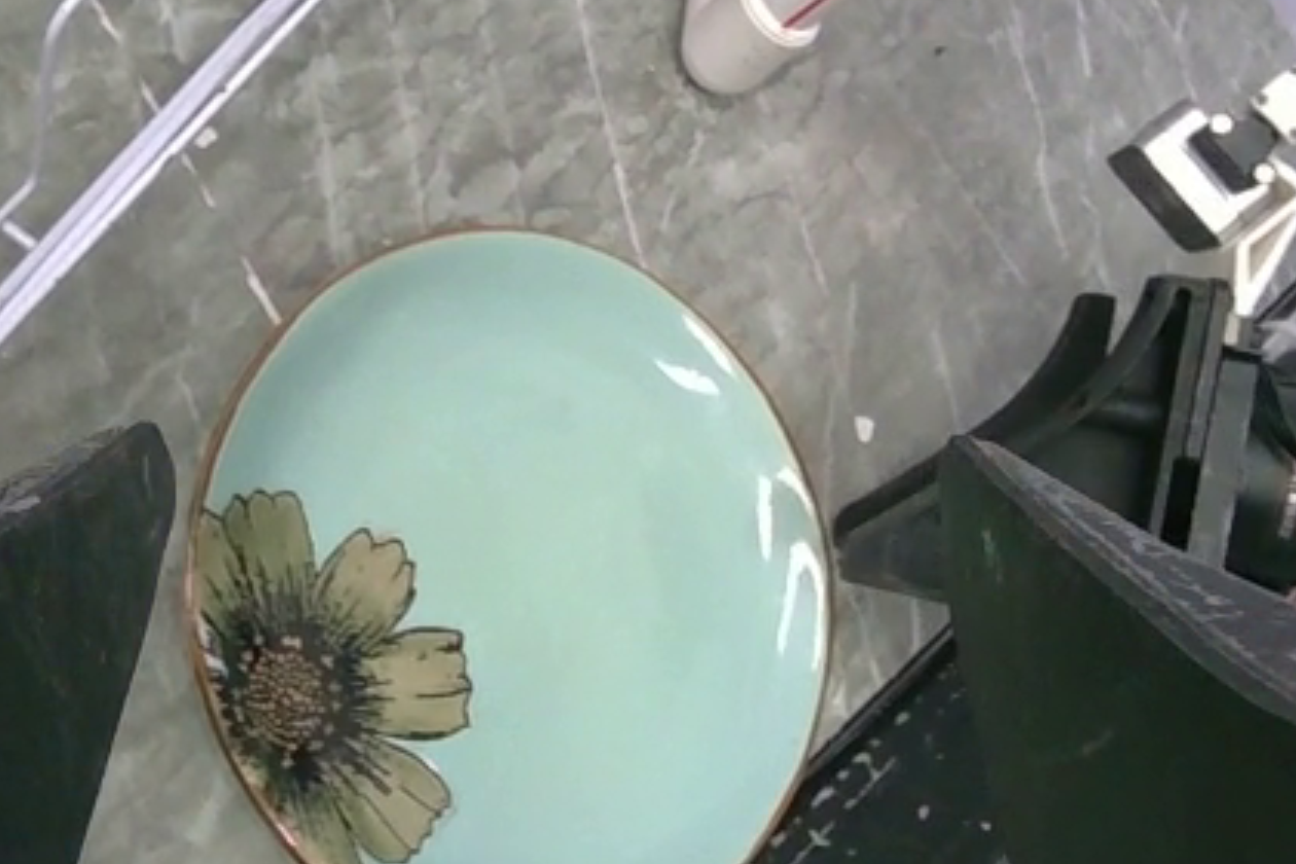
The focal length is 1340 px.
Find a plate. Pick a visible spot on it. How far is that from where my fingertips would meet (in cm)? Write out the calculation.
Where the fingertips would meet: pixel (549, 461), depth ~ 14.9 cm
Plate: pixel (513, 587), depth ~ 38.5 cm
Forward = object depth - fingertip depth = 38.5 - 14.9 = 23.6 cm
Right of the fingertips ~ -2.0 cm
Down from the fingertips ~ 6.4 cm
Distance = sqrt(forward**2 + right**2 + down**2) = sqrt(23.6**2 + (-2.0)**2 + 6.4**2) = 24.5 cm
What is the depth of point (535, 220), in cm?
43.2
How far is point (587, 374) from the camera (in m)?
0.422
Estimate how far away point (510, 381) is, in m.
0.406
